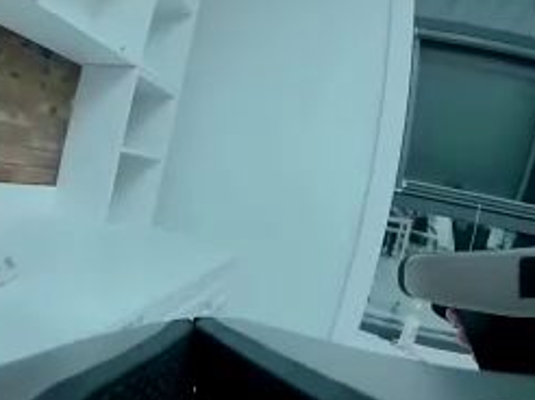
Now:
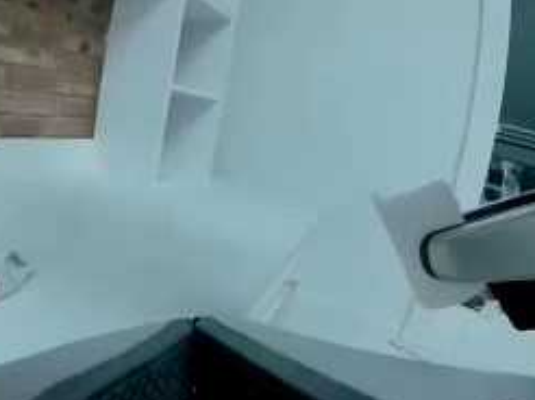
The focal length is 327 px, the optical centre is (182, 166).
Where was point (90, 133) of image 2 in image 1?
[52, 181]
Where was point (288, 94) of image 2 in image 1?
[220, 156]
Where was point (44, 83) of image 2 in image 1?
[19, 138]
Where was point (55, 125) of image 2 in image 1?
[24, 173]
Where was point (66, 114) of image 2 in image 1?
[34, 164]
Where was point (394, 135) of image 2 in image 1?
[308, 191]
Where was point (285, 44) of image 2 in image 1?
[220, 114]
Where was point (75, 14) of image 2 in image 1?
[47, 83]
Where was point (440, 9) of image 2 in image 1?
[348, 87]
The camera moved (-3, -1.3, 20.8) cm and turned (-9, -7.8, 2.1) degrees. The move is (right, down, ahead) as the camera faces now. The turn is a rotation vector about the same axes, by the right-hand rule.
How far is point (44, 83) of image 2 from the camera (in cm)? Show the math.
In image 1: (19, 138)
Lens distortion: too large to triangulate
Depth ≈ 78.8 cm
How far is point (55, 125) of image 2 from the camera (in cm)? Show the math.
In image 1: (24, 173)
Lens distortion: too large to triangulate
Depth ≈ 84.8 cm
